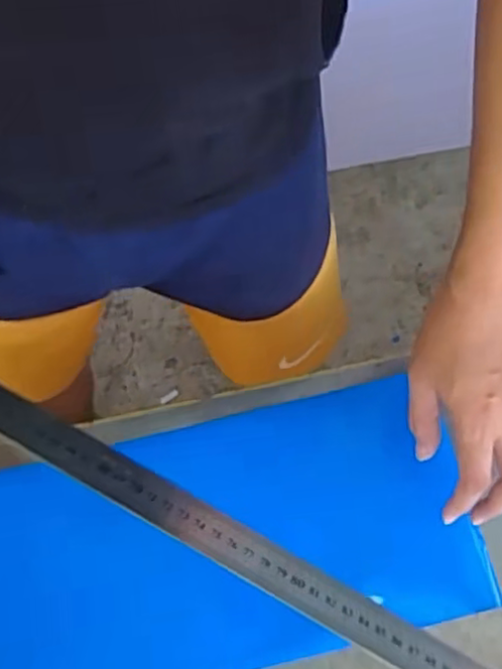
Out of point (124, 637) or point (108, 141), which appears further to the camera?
point (124, 637)

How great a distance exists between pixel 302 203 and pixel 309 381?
0.145m

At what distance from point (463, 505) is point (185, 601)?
1.826 ft

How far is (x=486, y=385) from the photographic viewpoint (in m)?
0.435

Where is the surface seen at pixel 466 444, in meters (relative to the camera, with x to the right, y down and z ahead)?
(0.141, 0.072, 0.436)

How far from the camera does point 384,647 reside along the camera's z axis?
0.336 metres

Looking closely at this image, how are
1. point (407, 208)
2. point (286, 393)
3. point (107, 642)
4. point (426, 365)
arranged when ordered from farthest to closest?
point (407, 208), point (107, 642), point (286, 393), point (426, 365)

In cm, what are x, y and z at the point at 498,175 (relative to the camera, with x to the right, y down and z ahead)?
(14.4, -9.1, 40.6)

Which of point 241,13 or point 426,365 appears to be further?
point 426,365

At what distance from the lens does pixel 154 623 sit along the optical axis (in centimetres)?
87.2

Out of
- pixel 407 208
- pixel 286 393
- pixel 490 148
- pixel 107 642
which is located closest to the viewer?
pixel 490 148

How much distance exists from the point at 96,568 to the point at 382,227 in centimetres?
89.0

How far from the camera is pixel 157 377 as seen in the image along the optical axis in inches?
53.95

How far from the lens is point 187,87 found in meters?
0.319

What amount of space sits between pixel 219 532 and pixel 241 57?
22.5 centimetres

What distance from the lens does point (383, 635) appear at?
0.339m

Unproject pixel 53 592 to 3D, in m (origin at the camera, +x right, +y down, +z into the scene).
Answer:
(-0.263, 0.345, 0.883)

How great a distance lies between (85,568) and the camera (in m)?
0.913

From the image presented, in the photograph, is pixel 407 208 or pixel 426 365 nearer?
pixel 426 365

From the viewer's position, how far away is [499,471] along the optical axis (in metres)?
0.455

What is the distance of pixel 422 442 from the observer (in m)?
0.478

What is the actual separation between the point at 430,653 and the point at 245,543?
11.3 cm

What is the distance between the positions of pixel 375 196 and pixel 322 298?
832 millimetres
